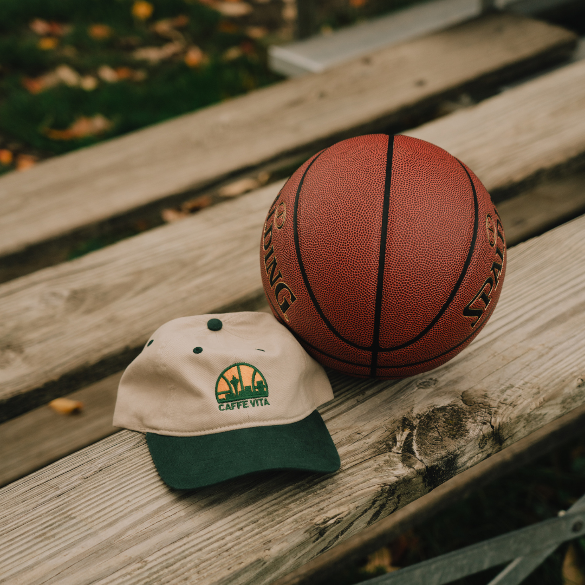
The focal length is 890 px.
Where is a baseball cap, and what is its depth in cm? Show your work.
Pixel: (226, 400)
Opposite edges: (121, 384), (319, 414)
Span in pixels = √((319 − 121)² + (414 − 384)²) = 200 px
True span ≈ 18.8 cm
Depth = focal length × true span / span in pixels = 890 × 18.8 / 200 = 83.7 cm
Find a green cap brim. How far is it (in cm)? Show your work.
Pixel: (242, 452)
Opposite edges: (155, 462), (332, 443)
Span in pixels = √((332 − 155)² + (462 − 443)²) = 178 px
True span ≈ 16.2 cm
Depth = focal length × true span / span in pixels = 890 × 16.2 / 178 = 81.0 cm
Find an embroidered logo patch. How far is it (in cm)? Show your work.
Pixel: (241, 387)
Opposite edges: (215, 388), (267, 386)
Span in pixels = √((267 − 215)² + (388 − 386)²) = 52 px
True span ≈ 4.8 cm
Depth = focal length × true span / span in pixels = 890 × 4.8 / 52 = 82.2 cm
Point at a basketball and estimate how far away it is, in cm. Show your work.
Pixel: (383, 257)
Opposite edges: (264, 231), (502, 281)
Span in pixels = √((502 − 264)² + (281 − 231)²) = 243 px
True span ≈ 22.7 cm
Depth = focal length × true span / span in pixels = 890 × 22.7 / 243 = 83.1 cm
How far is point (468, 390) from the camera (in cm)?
88.9
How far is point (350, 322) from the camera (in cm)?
82.1
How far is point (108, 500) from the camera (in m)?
0.812
